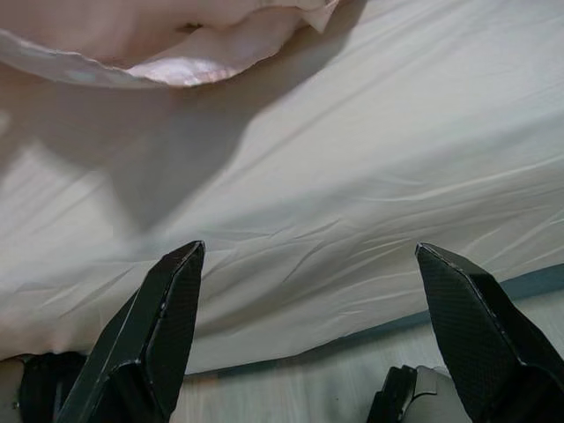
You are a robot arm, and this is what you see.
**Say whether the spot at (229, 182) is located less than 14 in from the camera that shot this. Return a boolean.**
true

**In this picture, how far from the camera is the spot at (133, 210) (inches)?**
roughly 9.9 in

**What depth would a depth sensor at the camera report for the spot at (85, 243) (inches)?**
roughly 10.3 in

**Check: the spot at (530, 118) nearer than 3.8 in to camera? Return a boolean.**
false

